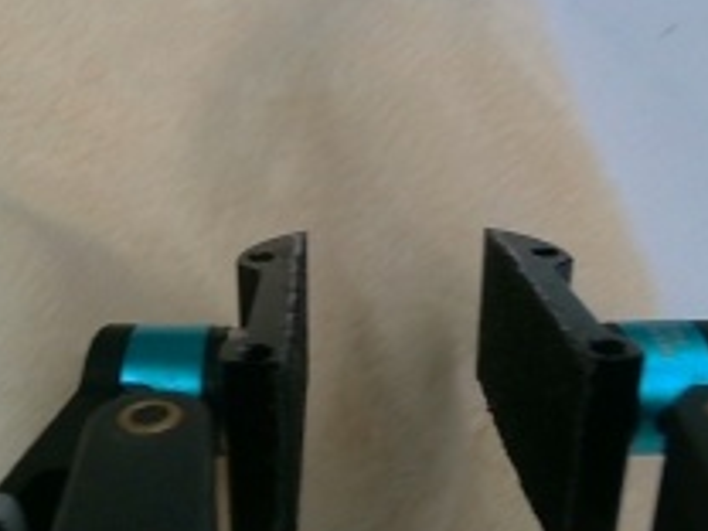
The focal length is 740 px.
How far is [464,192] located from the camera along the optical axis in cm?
17.3

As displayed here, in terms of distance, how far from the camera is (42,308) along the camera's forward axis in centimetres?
15.8

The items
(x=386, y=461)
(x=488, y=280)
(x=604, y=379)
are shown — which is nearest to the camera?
(x=604, y=379)

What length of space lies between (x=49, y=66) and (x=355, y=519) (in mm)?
136

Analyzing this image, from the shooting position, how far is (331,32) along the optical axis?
194mm

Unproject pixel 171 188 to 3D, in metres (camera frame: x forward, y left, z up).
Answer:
(0.173, 0.043, 0.018)

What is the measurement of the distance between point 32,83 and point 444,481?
14.0 centimetres

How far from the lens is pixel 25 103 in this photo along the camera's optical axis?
0.183m

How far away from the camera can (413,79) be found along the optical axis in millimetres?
187

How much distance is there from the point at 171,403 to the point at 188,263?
0.319 ft

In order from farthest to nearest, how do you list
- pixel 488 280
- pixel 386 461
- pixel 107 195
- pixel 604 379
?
pixel 107 195 > pixel 386 461 > pixel 488 280 > pixel 604 379

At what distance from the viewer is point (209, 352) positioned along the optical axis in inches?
3.20

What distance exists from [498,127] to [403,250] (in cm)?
4.1

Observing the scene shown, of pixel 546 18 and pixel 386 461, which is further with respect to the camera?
pixel 546 18

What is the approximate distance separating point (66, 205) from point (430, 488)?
0.339ft

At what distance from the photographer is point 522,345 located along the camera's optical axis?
0.094 meters

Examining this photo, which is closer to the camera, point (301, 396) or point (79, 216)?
point (301, 396)

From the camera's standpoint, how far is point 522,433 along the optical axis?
0.094 metres

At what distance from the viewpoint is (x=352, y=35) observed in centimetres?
19.3

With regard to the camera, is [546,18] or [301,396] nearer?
[301,396]

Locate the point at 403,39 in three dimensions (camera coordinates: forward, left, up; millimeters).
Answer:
(192, -12, 59)

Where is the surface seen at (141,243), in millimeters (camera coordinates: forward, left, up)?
(167, 49, 5)
